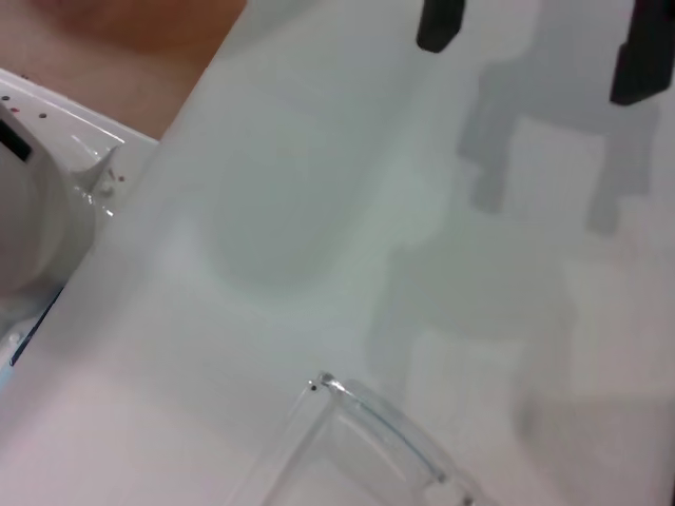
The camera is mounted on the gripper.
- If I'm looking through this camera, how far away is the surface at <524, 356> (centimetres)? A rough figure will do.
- 30 cm
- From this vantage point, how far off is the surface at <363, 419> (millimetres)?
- 293 mm
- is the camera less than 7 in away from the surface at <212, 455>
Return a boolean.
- false
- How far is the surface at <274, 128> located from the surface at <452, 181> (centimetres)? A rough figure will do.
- 9 cm
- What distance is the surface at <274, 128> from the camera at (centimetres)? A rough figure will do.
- 32 cm
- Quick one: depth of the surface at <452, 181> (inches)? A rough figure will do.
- 13 in
